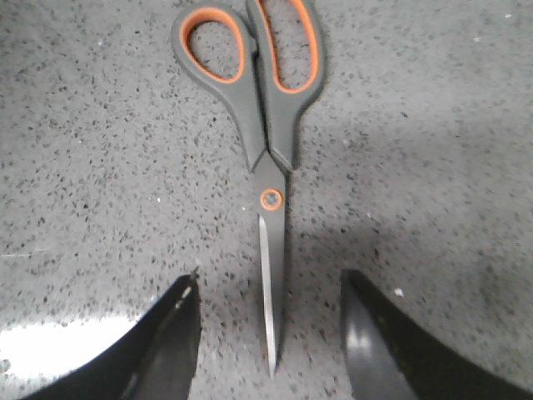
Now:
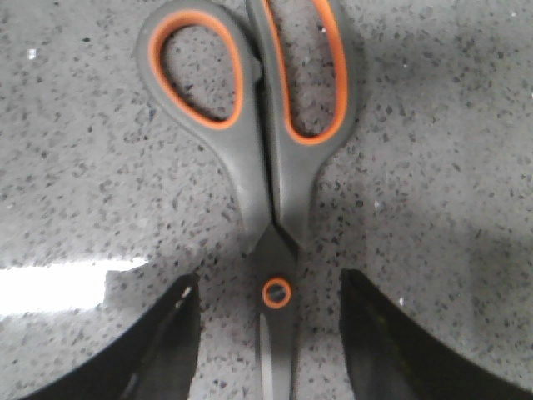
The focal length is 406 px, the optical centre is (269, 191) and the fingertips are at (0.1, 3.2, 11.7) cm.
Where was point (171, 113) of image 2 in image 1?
[194, 73]
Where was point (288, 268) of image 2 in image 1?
[279, 182]
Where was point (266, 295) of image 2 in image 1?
[263, 201]
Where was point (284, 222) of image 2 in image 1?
[275, 149]
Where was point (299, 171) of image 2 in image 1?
[285, 112]
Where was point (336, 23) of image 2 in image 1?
[308, 16]
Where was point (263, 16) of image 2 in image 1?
[256, 9]
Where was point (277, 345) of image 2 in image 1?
[273, 240]
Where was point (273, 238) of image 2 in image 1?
[268, 161]
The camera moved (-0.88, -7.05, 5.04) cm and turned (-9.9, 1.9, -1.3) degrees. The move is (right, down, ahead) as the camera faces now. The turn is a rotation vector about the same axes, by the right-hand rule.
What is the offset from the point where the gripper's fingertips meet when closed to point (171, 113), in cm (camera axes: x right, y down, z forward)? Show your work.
Match in image 1: (194, 73)
Lens distortion: small
With the camera's turn undone = (194, 73) rotated by (9.9, -1.9, 1.3) degrees = (178, -11)
Parallax in y = -11 - 113 = -124 px
Pixels from centre = -11 - 191 = -202 px
Depth = (focal length * move down - pixels from centre * move ahead) / parallax = (406 * (-7.05) - (-202) * 5.04) / (-124) = (-2862.3 - (-1018.08)) / (-124) = -1844.22 / (-124) = 14.9 cm
Right of the camera = (x - centre x) * depth / focal length = (171 - 269) * 14.9 / 406 = -3.6 cm
Down from the camera = (y - centre y) * depth / focal length = (113 - 191) * 14.9 / 406 = -2.9 cm
Offset = (right, down, depth) - fingertips = (-3.6, -2.9, 14.9) - (0.1, 3.2, 11.7) = (-3.7, -6.1, 3.2) cm
Between the fingers? no
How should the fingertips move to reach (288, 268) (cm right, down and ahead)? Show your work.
Match in image 1: (279, 182)
Lens distortion: small
With the camera's turn undone = (279, 182) rotated by (9.9, -1.9, 1.3) degrees = (267, 111)
Parallax in y = 111 - 268 = -157 px
Pixels from centre = 111 - 191 = -80 px
Depth = (focal length * move down - pixels from centre * move ahead) / parallax = (406 * (-7.05) - (-80) * 5.04) / (-157) = (-2862.3 - (-403.2)) / (-157) = -2459.1 / (-157) = 15.7 cm
Right of the camera = (x - centre x) * depth / focal length = (288 - 269) * 15.7 / 406 = 0.7 cm
Down from the camera = (y - centre y) * depth / focal length = (268 - 191) * 15.7 / 406 = 3.0 cm
Offset = (right, down, depth) - fingertips = (0.7, 3.0, 15.7) - (0.1, 3.2, 11.7) = (0.6, -0.2, 4.0) cm
Between the fingers? no
